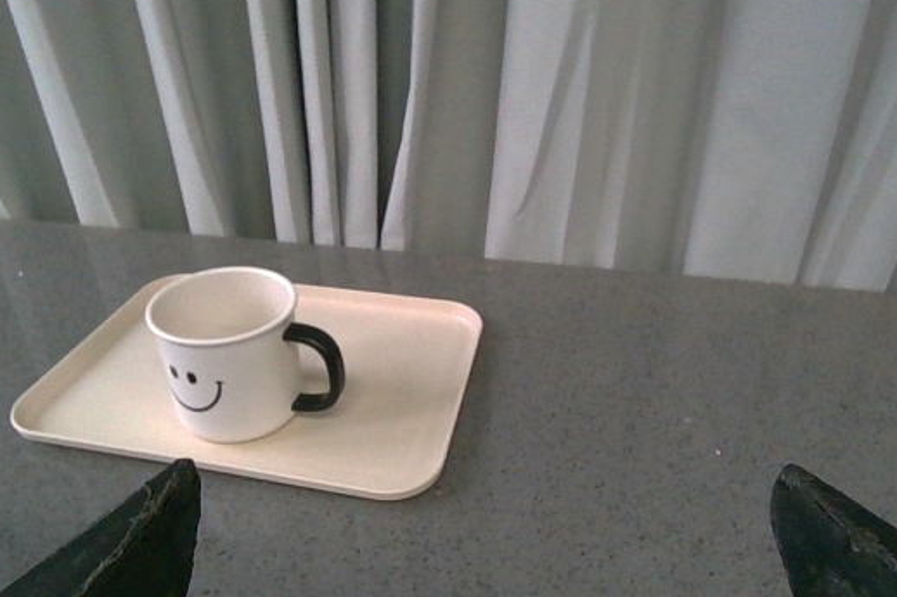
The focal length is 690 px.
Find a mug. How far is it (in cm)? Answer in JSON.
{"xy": [224, 355], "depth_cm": 40.2}
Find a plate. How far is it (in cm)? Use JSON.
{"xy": [393, 409], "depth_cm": 48.2}
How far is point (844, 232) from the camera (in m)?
0.58
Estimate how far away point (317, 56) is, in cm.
59.5
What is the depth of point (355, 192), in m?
0.67
